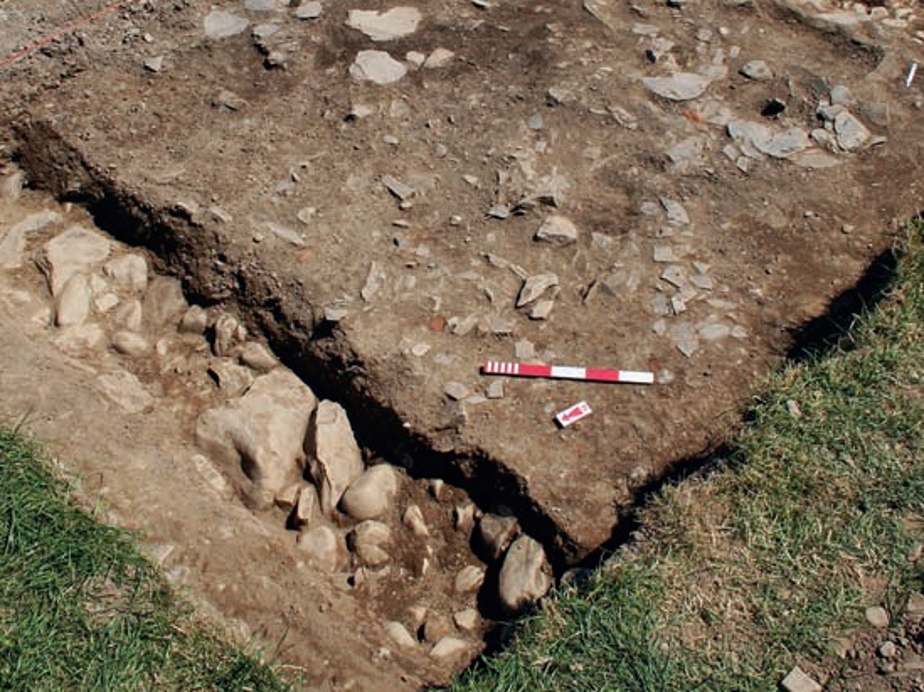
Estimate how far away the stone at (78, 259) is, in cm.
363.5
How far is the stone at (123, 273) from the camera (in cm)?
359.2
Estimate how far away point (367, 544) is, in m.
2.984
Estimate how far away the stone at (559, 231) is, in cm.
348.6
